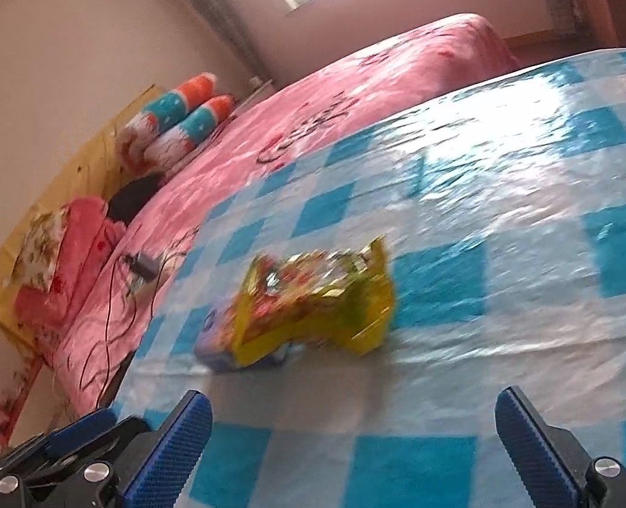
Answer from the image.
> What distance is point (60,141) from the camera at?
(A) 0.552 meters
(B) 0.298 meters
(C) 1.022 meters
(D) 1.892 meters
(D)
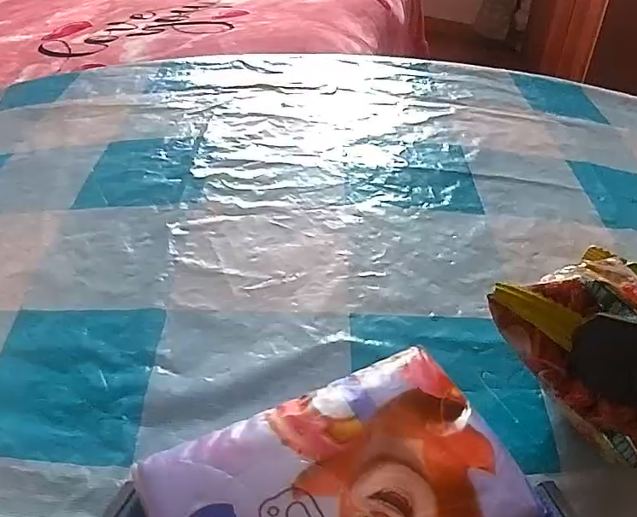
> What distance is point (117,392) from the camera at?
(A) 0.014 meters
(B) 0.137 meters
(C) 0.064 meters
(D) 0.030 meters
(B)
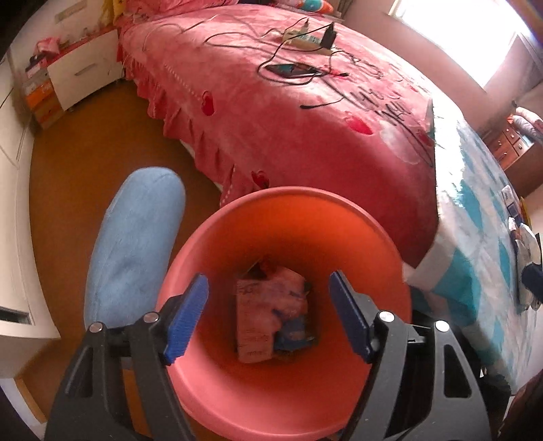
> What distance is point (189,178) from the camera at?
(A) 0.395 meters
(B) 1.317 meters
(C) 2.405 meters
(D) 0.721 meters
(D)
